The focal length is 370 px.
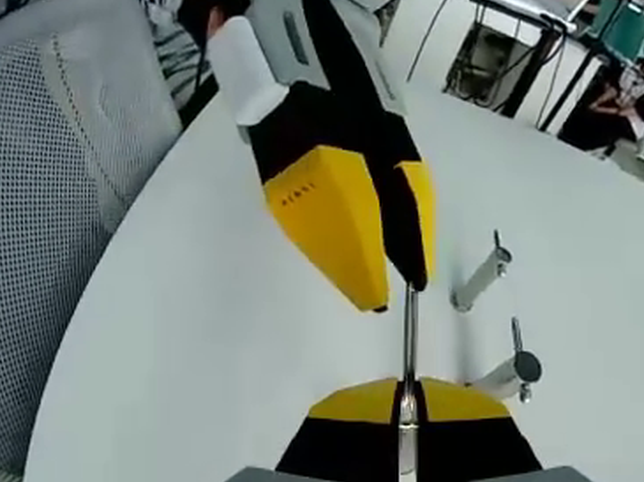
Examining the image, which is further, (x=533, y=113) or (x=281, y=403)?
(x=533, y=113)

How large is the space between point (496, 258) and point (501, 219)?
14.4 centimetres

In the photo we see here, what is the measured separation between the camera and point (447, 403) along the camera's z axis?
0.092 meters

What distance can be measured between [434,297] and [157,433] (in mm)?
211

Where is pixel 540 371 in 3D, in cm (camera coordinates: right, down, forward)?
(11.3, 7.2, 16.5)

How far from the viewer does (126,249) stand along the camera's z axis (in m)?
0.240

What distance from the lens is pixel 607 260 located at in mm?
342

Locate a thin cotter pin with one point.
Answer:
(408, 334)

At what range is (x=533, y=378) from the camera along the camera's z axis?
6.40 inches

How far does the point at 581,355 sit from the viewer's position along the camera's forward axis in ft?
0.828

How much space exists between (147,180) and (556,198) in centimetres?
45.3

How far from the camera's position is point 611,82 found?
1629 mm

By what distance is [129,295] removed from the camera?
22.0cm

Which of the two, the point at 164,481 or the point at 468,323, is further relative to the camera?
the point at 468,323

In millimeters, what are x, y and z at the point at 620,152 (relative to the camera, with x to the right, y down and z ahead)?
(1995, -581, 1886)

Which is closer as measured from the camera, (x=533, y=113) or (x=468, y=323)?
(x=468, y=323)

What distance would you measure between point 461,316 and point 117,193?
0.943 feet

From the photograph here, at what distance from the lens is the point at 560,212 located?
37.8 centimetres
